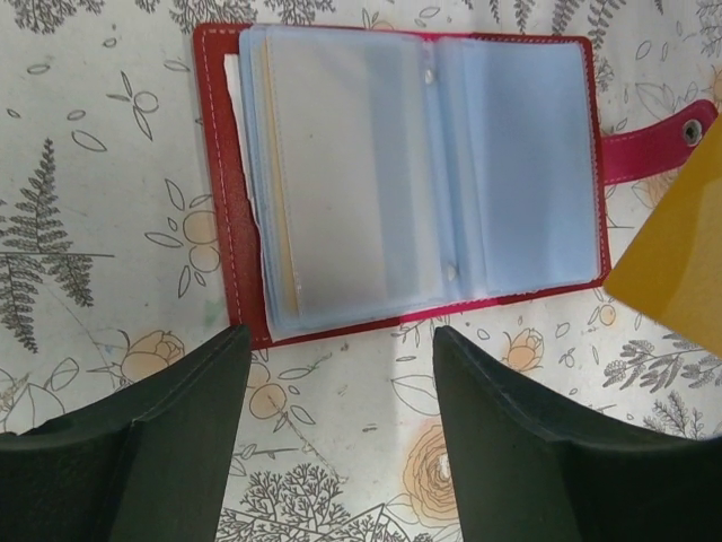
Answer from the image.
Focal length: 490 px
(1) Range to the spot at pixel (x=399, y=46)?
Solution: 172 mm.
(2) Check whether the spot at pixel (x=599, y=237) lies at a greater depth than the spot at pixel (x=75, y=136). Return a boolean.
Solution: True
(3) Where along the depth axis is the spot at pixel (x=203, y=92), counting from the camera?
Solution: 152 mm.
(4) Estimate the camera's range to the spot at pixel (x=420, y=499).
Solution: 182 mm.
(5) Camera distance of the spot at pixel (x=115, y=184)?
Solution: 145 mm.
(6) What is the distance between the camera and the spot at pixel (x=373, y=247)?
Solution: 172 mm.
